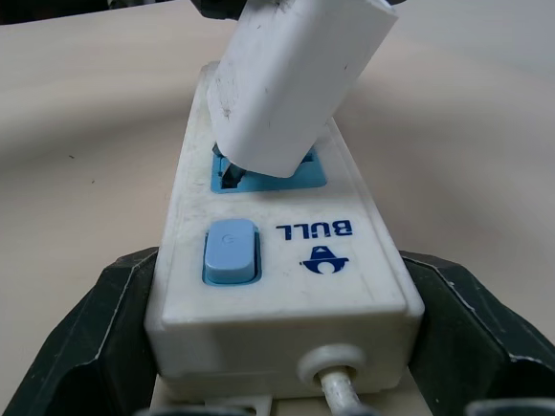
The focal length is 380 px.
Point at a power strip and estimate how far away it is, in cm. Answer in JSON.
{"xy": [330, 299], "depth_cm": 7.3}
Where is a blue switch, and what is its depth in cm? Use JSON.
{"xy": [231, 251], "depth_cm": 8.0}
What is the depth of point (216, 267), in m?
0.077
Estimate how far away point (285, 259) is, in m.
0.083
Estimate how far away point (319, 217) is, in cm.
9.2
